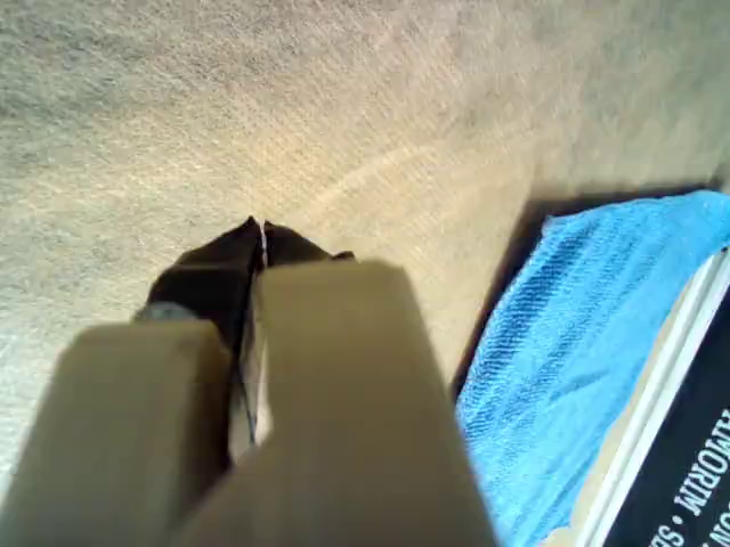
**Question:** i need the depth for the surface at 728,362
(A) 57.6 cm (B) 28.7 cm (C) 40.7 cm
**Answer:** A

